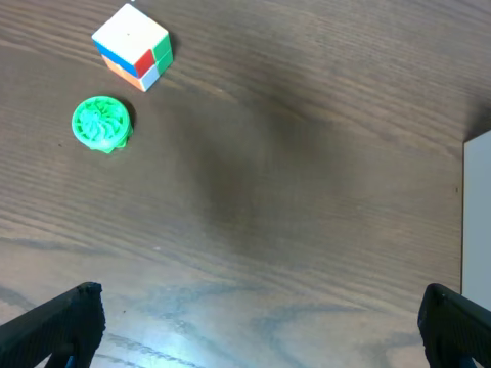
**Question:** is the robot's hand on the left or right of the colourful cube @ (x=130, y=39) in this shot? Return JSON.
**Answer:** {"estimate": "right"}

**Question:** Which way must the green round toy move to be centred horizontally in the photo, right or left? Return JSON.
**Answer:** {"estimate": "right"}

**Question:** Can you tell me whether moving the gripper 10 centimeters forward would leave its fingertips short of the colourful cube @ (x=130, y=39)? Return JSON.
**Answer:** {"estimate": true}

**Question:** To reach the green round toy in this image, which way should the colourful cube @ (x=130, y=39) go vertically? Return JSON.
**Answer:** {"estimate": "down"}

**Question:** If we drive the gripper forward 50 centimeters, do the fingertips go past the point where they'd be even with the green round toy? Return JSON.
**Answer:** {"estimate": true}

